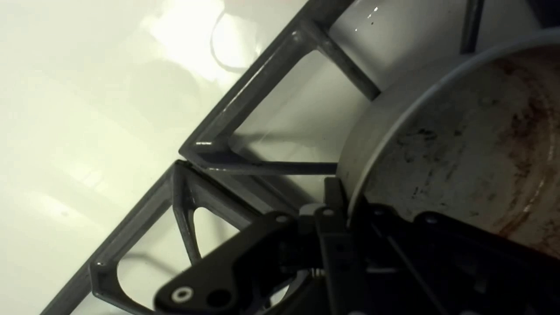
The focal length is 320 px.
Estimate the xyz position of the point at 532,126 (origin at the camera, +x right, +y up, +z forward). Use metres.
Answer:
(0.145, 0.019, 0.186)

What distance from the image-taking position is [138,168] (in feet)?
0.716

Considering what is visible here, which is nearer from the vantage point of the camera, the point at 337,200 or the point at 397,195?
the point at 337,200

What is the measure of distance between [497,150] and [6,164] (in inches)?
12.17

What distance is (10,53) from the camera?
0.181m

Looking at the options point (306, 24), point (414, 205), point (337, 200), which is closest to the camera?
point (337, 200)

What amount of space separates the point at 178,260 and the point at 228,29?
18.1 cm

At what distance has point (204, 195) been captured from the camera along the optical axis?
0.223 meters

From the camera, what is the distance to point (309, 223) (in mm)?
127

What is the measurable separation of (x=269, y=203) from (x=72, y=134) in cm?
13.5

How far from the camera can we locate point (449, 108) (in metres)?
0.178

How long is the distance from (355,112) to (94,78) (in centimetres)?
16.5

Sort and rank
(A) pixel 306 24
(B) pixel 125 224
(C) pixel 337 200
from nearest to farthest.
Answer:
1. (C) pixel 337 200
2. (A) pixel 306 24
3. (B) pixel 125 224

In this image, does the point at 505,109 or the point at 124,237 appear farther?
the point at 124,237

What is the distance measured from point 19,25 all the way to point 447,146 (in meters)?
0.249

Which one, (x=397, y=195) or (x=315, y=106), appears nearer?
(x=397, y=195)

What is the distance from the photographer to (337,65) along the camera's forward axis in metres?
0.172

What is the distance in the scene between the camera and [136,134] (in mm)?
208

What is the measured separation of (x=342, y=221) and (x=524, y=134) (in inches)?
5.61

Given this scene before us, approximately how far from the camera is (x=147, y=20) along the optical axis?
0.588 feet

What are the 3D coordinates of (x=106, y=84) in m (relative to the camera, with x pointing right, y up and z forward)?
(-0.105, 0.045, 0.193)

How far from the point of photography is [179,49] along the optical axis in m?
0.187

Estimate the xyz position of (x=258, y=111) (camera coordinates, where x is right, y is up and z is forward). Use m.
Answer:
(-0.016, 0.032, 0.214)
